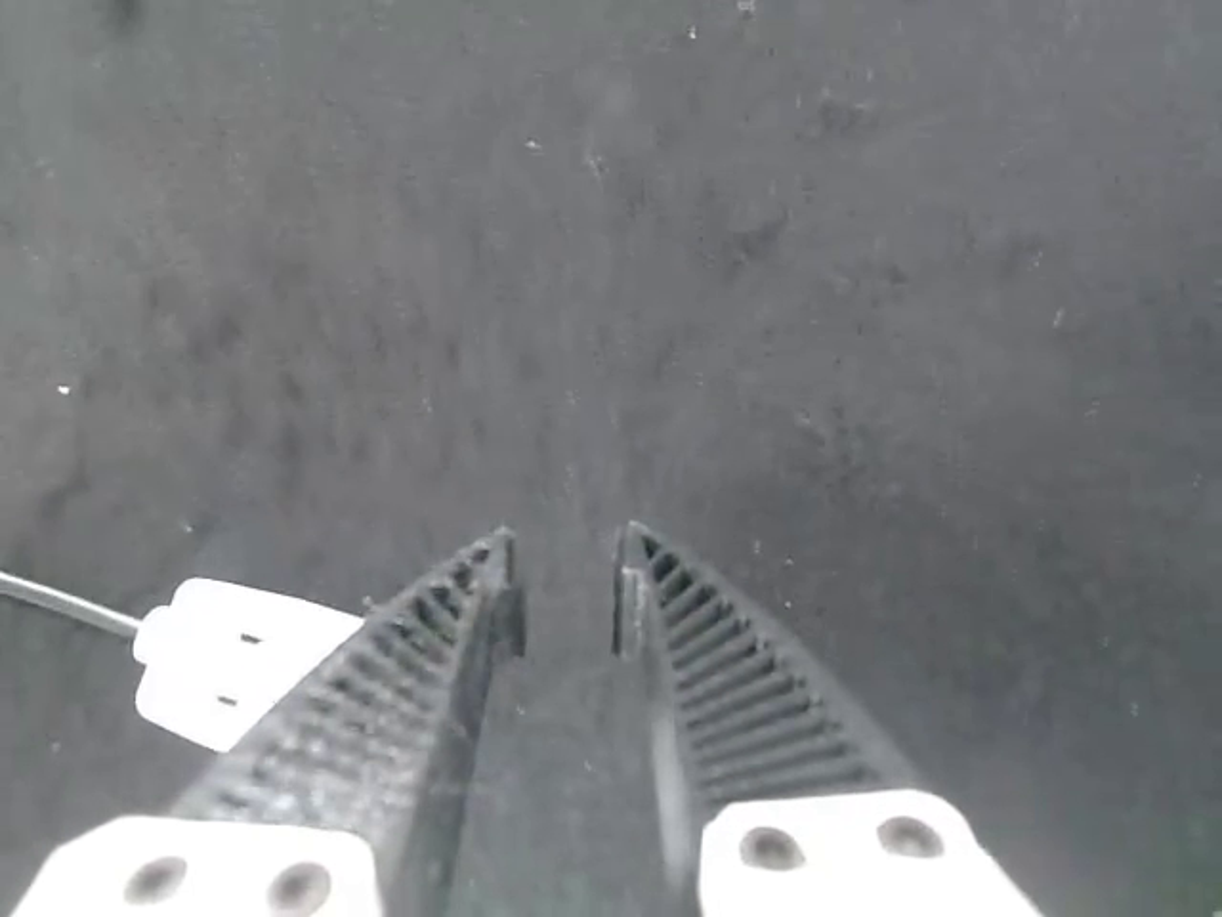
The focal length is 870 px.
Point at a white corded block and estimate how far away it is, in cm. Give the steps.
Position in the image: (222, 650)
Endpoints: (148, 719), (282, 594)
Size in pixels = √((282 − 148)² + (719 − 594)²) = 183 px
True size ≈ 3.3 cm
Depth = focal length × true size ÷ size in pixels = 870 × 3.3 ÷ 183 = 15.7 cm
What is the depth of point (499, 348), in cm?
19.1
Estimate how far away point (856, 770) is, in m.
0.087
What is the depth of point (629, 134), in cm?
20.1
